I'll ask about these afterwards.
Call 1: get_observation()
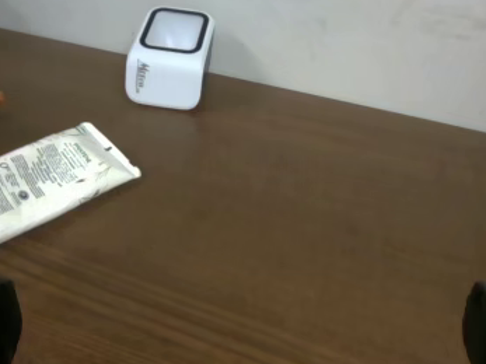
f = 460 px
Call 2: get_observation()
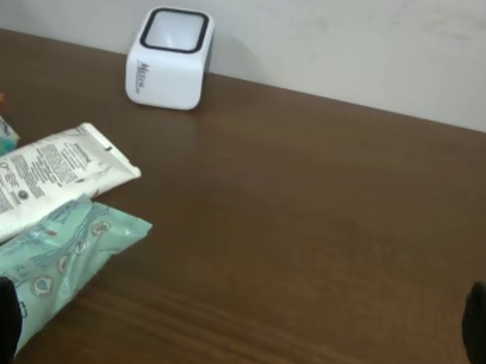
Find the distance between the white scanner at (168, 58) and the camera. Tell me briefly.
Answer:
About 20.5 inches.
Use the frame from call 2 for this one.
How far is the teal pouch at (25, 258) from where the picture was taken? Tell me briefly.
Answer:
Looks like 11.0 inches.
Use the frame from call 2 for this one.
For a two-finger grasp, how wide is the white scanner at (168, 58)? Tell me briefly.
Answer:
3.6 inches wide.
